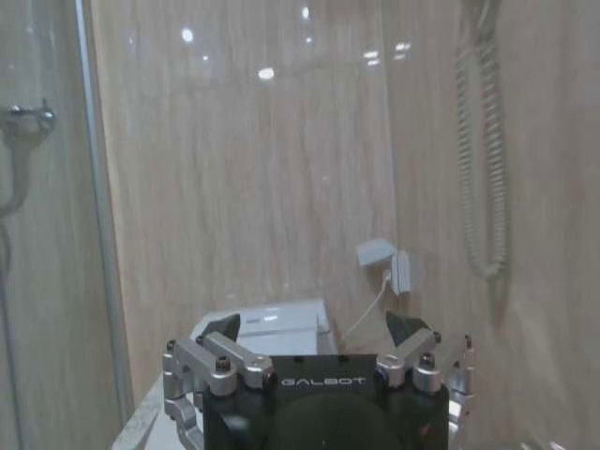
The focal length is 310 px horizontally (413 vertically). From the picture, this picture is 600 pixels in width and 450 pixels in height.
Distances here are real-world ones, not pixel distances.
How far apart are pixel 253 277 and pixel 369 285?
0.402m

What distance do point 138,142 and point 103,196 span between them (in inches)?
7.46

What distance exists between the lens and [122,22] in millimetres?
1052

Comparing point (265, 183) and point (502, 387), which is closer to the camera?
point (502, 387)

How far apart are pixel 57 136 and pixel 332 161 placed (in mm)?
844

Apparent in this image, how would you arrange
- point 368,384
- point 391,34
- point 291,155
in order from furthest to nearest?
point 291,155 → point 391,34 → point 368,384

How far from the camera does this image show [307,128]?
1025 millimetres

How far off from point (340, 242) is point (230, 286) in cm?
40.3

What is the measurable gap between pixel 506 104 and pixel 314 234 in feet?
2.303

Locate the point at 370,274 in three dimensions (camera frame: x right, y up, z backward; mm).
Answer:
(235, -116, -1039)

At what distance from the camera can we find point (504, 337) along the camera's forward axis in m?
0.457

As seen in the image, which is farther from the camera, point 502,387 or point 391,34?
point 391,34

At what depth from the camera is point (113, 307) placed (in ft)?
3.605

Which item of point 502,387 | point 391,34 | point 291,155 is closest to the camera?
point 502,387

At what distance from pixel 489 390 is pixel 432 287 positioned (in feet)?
0.787

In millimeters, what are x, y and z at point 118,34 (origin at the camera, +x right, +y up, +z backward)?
(-633, 503, -1054)

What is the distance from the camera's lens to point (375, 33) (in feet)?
3.266

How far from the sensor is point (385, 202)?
3.363 ft

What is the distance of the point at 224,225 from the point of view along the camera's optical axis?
1062mm

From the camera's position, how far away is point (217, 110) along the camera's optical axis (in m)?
1.040

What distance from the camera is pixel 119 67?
1059mm

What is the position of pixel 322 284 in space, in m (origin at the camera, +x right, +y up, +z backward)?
(0.070, -0.145, -1.056)

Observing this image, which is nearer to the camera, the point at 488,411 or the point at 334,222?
the point at 488,411
